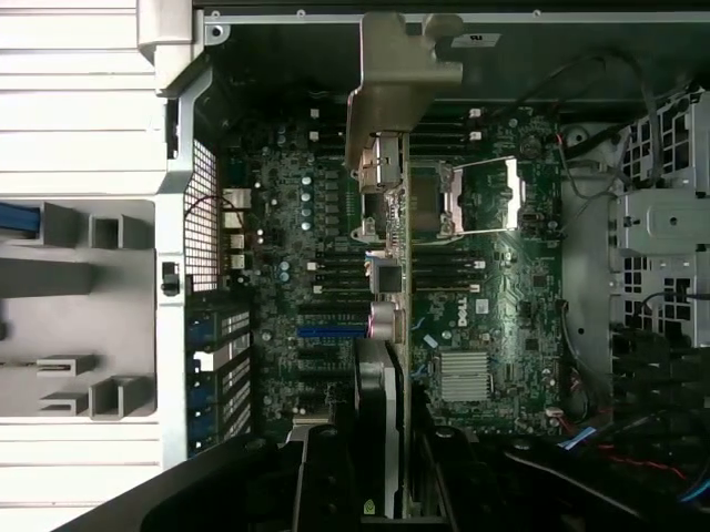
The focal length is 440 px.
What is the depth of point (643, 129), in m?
0.39
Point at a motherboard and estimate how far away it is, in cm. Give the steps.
Position in the image: (472, 218)
Edge pixels: (230, 273), (560, 265)
Size in pixels = sqrt((560 - 230)^2 + (273 - 265)^2) = 330 px
Actual size ≈ 30.2 cm
Distance = focal length * actual size / size in pixels = 440 * 30.2 / 330 = 40.3 cm
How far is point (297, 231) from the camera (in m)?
0.40
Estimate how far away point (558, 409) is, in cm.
40.0
